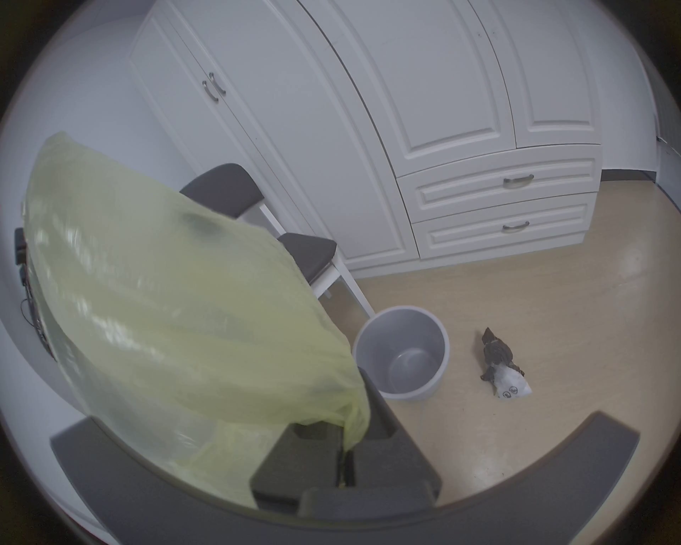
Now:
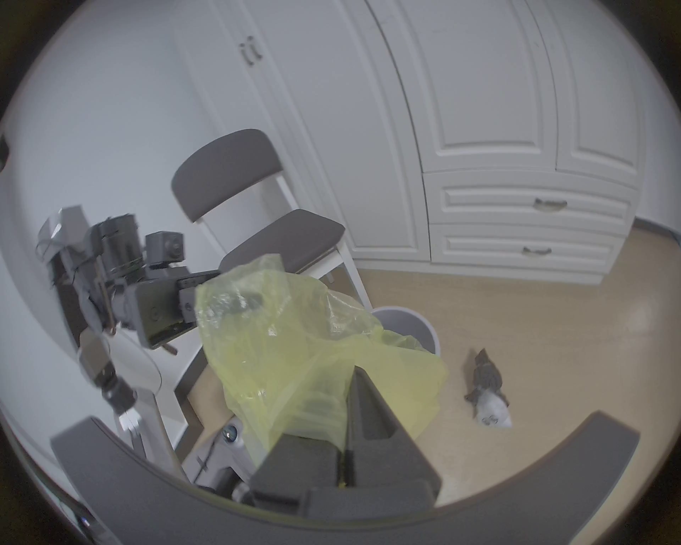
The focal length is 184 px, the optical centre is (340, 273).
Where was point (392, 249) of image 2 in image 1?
[381, 254]
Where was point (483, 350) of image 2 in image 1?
[487, 329]
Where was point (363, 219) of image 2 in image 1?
[348, 231]
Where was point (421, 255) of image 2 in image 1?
[409, 255]
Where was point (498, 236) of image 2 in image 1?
[477, 221]
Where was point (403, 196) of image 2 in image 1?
[382, 203]
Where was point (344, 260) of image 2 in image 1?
[341, 273]
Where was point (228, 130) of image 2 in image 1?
[204, 167]
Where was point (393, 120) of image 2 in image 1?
[360, 134]
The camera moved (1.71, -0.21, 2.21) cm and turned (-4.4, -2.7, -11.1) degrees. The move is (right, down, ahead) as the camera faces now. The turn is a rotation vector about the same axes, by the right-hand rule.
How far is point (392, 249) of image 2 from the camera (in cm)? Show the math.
Same point in image 1: (381, 254)
Lens distortion: small
Without the rotation = (381, 254) rotated by (4.4, 2.7, 11.1) degrees = (395, 249)
Disparity in x = 395 − 392 = 3 px, too small to triangulate
Depth ≈ 76.2 cm
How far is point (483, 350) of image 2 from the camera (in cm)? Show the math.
Same point in image 1: (487, 329)
Lens distortion: too large to triangulate
Depth ≈ 40.4 cm
